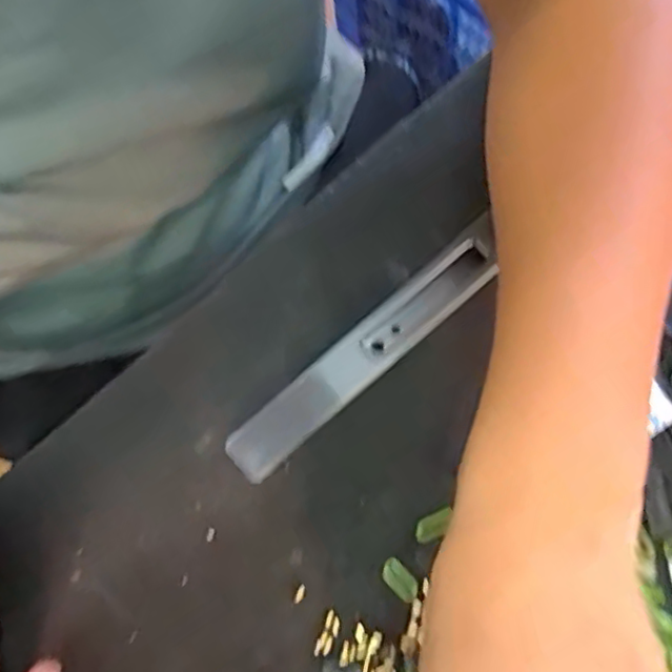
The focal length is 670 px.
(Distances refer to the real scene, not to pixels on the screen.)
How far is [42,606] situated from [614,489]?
261 millimetres

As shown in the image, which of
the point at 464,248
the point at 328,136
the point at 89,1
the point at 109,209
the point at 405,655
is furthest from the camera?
the point at 328,136

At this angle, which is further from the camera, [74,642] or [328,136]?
[328,136]

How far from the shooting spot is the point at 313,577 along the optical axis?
0.312 meters

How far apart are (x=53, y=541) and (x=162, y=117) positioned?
0.697 ft

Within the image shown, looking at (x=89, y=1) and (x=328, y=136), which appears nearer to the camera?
(x=89, y=1)

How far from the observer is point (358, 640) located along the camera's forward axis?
301 mm

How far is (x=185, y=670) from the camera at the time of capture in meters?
0.305

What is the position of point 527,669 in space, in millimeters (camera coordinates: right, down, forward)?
(55, 96, 189)

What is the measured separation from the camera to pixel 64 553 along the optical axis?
0.321 m

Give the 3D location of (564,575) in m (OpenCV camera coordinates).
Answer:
(0.069, 0.073, 0.198)

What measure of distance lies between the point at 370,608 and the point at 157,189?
24.2 centimetres

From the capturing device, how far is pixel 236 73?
1.102ft

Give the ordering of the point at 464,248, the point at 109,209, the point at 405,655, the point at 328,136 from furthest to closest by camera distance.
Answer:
1. the point at 328,136
2. the point at 109,209
3. the point at 464,248
4. the point at 405,655

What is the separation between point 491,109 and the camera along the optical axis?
0.966ft

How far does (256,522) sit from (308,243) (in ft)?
0.474

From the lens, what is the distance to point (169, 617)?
31.2 centimetres

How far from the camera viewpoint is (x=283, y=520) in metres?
0.320

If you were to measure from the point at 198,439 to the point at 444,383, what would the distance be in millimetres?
123

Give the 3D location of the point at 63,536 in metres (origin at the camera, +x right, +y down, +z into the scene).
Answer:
(-0.129, 0.096, 0.323)

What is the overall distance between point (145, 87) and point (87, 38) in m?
0.042

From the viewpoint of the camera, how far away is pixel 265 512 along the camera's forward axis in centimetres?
32.1
